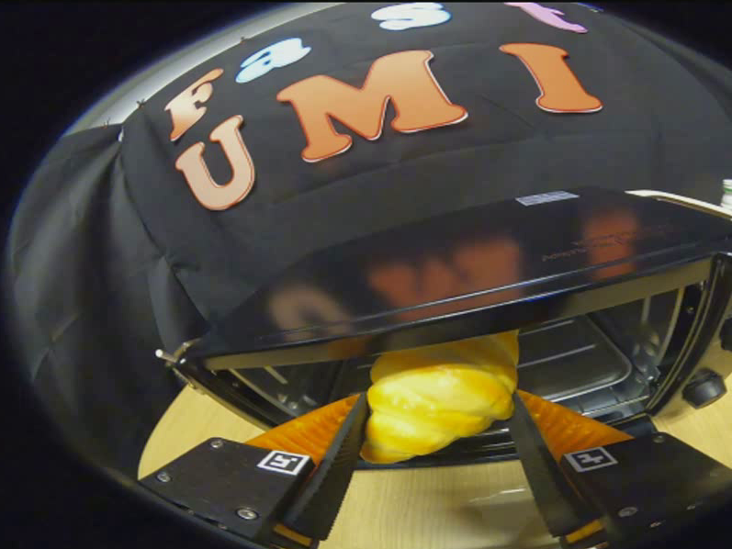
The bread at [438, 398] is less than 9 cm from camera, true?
No.
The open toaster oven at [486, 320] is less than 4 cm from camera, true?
No.
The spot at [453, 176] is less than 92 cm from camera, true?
Yes.
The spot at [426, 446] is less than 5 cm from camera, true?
No.
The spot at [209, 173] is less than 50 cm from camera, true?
No.
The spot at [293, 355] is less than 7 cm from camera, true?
No.
